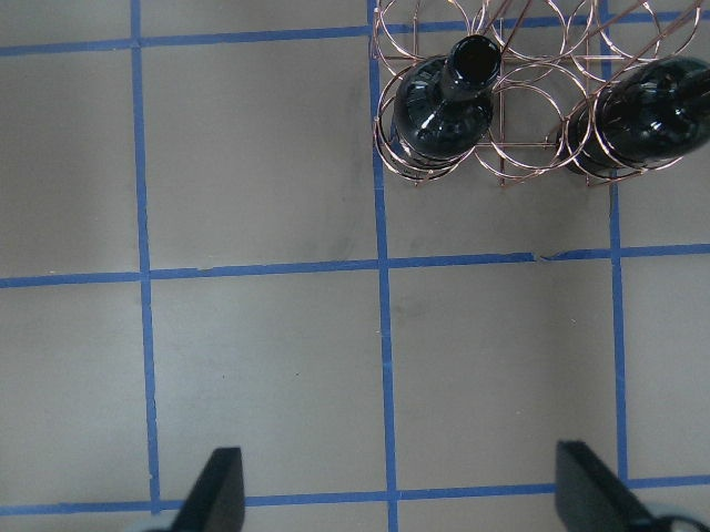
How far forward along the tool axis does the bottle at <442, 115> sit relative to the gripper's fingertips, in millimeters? 190 millimeters forward.
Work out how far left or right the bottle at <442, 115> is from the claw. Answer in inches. Probably 1.7 inches right.
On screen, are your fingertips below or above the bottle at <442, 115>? In the photo, the fingertips are below the bottle at <442, 115>.
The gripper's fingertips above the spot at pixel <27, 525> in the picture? Yes.
